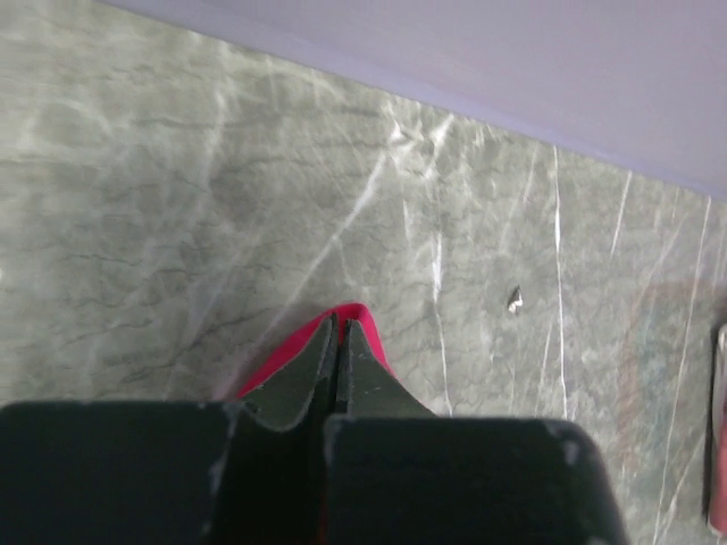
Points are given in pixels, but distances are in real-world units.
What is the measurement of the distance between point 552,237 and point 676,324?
0.632 ft

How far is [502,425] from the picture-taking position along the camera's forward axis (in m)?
0.033

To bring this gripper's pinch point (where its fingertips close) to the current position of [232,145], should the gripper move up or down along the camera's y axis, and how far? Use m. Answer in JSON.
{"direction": "up", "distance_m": 0.062}

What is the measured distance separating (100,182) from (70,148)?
0.038 ft

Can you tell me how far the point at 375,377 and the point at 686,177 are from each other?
1.167 feet

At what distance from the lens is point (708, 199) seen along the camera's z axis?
391mm

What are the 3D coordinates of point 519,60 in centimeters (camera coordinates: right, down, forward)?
(5.9, -8.1, 16.6)

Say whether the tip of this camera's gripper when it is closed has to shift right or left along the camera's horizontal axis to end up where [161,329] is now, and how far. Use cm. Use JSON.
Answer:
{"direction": "left", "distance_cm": 5.8}

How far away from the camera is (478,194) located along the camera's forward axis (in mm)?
222

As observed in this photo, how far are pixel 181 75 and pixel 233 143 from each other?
1.01 inches

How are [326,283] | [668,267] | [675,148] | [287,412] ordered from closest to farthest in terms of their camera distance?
1. [287,412]
2. [326,283]
3. [675,148]
4. [668,267]

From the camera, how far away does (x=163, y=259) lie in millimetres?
141

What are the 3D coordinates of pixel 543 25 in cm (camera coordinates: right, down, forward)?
(5.9, -8.1, 14.2)

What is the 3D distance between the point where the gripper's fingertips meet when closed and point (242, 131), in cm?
7.7

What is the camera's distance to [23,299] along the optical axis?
0.121 metres

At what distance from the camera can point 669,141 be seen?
25.3 centimetres

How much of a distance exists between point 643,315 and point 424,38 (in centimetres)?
28.2

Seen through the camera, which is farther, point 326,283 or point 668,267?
point 668,267

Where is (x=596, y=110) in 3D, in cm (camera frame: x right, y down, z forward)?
(11.4, -8.0, 21.3)

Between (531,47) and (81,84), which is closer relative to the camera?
(81,84)

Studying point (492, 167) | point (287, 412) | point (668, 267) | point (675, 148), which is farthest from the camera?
point (668, 267)

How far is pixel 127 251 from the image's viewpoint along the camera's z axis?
135 mm

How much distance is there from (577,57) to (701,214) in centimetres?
31.1

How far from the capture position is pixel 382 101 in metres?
0.186

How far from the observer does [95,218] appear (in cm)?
13.0

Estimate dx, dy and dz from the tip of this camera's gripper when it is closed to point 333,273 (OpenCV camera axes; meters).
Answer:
(-0.005, -0.019, 0.028)
